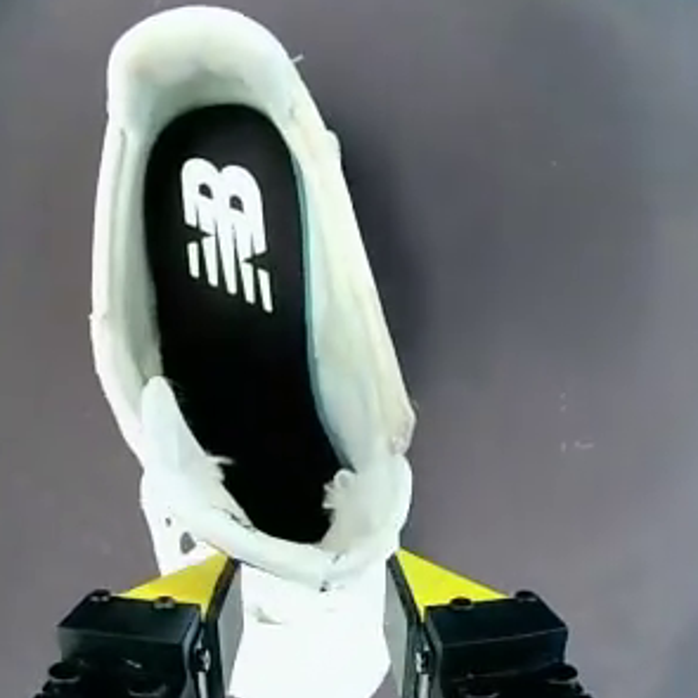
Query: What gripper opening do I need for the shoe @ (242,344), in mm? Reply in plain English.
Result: The true width of the shoe @ (242,344) is 76 millimeters.
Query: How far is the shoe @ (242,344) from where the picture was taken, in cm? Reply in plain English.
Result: From the lens, the shoe @ (242,344) is about 18.2 centimeters away.
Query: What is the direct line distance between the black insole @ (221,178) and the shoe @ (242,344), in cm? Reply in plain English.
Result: Straight-line distance, the black insole @ (221,178) to the shoe @ (242,344): 6.2 centimeters.
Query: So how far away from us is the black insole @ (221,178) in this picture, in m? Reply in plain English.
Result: From the lens, the black insole @ (221,178) is about 0.169 meters away.
